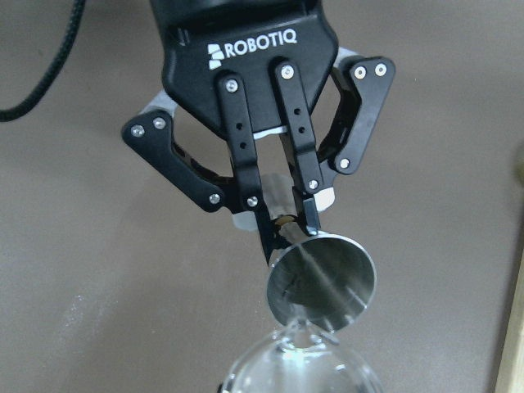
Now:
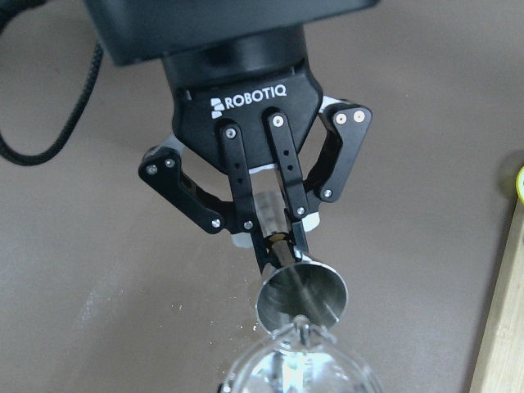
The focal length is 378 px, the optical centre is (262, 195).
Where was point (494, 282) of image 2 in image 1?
[514, 277]
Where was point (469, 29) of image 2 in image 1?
[479, 11]
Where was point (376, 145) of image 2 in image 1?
[385, 131]
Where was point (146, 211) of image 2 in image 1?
[137, 204]
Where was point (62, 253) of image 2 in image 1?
[43, 251]
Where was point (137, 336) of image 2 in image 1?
[126, 343]
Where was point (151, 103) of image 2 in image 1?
[143, 87]
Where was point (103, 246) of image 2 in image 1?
[89, 243]
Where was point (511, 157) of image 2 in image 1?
out of view
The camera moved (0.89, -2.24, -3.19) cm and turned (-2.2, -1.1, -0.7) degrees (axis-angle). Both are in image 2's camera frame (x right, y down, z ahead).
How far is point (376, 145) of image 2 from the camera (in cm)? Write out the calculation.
In image 1: (385, 131)
Lens distortion: small
With the camera's turn undone = (385, 131) rotated by (2.2, 1.1, 0.7) degrees = (395, 117)
Parallax in y = 117 - 145 = -28 px
Pixels from centre = 117 - 195 = -78 px
Depth = (focal length * move down - pixels from centre * move ahead) / parallax = (378 * (-2.24) - (-78) * (-3.19)) / (-28) = (-846.72 - 248.82) / (-28) = -1095.54 / (-28) = 39.1 cm
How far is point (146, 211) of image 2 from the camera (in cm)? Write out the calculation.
In image 1: (137, 204)
Lens distortion: small
With the camera's turn undone = (137, 204) rotated by (2.2, 1.1, 0.7) degrees = (145, 188)
Parallax in y = 188 - 211 = -23 px
Pixels from centre = 188 - 195 = -7 px
Depth = (focal length * move down - pixels from centre * move ahead) / parallax = (378 * (-2.24) - (-7) * (-3.19)) / (-23) = (-846.72 - 22.33) / (-23) = -869.05 / (-23) = 37.8 cm
